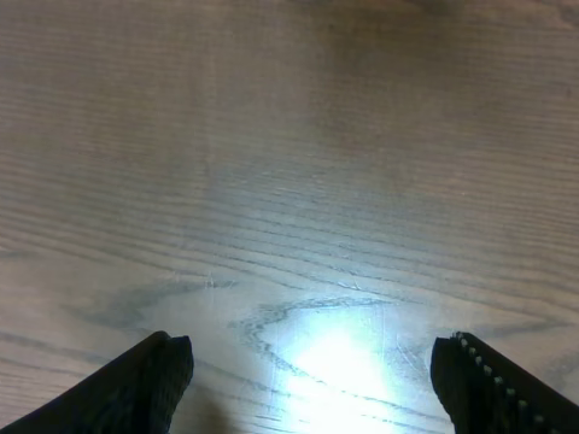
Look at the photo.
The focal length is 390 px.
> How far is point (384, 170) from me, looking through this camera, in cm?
24.4cm
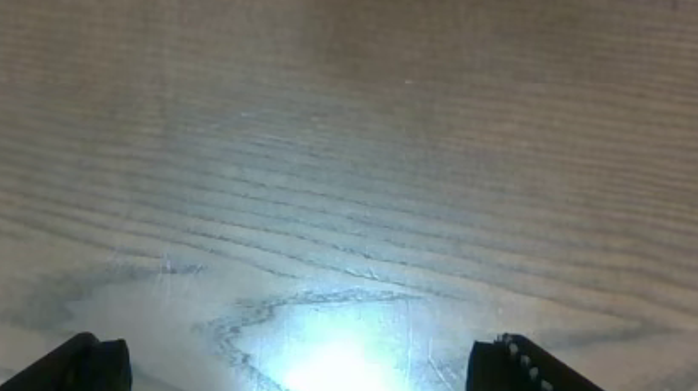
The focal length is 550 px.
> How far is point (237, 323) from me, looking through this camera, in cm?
26.8cm
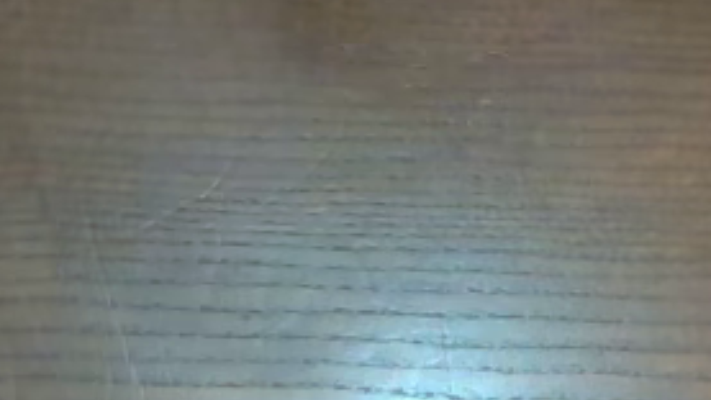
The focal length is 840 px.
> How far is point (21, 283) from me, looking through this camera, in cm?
22.2cm
